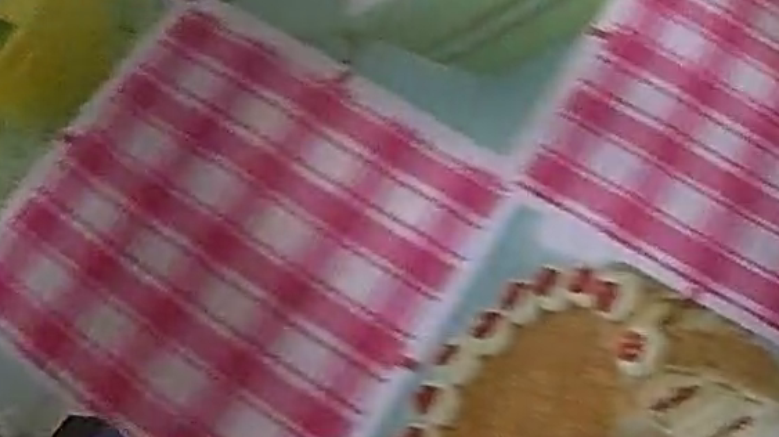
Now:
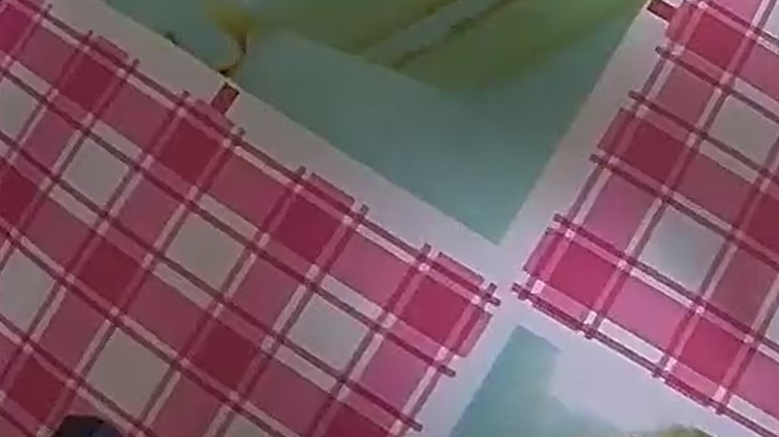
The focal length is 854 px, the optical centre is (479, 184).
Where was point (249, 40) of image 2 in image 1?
[357, 44]
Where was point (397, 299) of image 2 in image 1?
[449, 188]
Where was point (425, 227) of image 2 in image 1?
[464, 149]
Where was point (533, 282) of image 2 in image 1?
[528, 180]
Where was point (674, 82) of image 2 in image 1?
[607, 73]
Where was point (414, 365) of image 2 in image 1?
[459, 224]
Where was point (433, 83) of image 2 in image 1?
[467, 72]
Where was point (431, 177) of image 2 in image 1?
[467, 122]
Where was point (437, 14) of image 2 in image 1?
[469, 34]
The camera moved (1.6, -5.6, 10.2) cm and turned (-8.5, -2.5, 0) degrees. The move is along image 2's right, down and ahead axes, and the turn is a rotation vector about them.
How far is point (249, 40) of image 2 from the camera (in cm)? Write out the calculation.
Match in image 1: (357, 44)
Lens distortion: too large to triangulate
Depth by eye ≈ 15.5 cm
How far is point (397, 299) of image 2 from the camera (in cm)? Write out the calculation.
Match in image 1: (449, 188)
Lens distortion: small
With the camera's turn undone = (449, 188) rotated by (8.5, 2.5, 0) degrees = (486, 60)
Disparity in y = 60 − 299 = -239 px
Pixels from centre = 60 − 184 = -124 px
Depth = (focal length × move down − pixels from centre × move ahead) ÷ disparity = (854 × (-5.6) − (-124) × 10.2) ÷ (-239) = (-4782.4 − (-1264.8)) ÷ (-239) = -3517.6 ÷ (-239) = 14.7 cm
